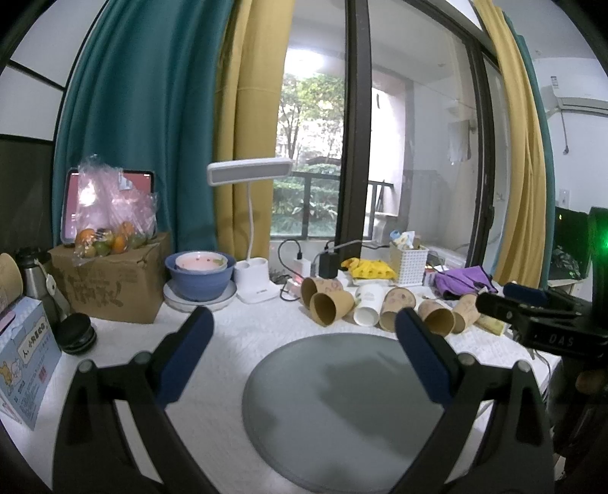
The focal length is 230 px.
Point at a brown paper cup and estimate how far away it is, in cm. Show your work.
Position in the image: (328, 307)
Edge pixels: (310, 310), (353, 305)
Apparent span = √((353 − 310)² + (310 − 305)²) = 43 px
Actual span ≈ 9.1 cm
Distance from the camera = focal length × actual span / apparent span = 230 × 9.1 / 43 = 48.7 cm
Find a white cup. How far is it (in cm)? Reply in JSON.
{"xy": [370, 295], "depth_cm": 46.3}
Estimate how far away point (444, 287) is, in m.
0.57
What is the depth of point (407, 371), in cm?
30.6
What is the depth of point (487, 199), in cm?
91.8
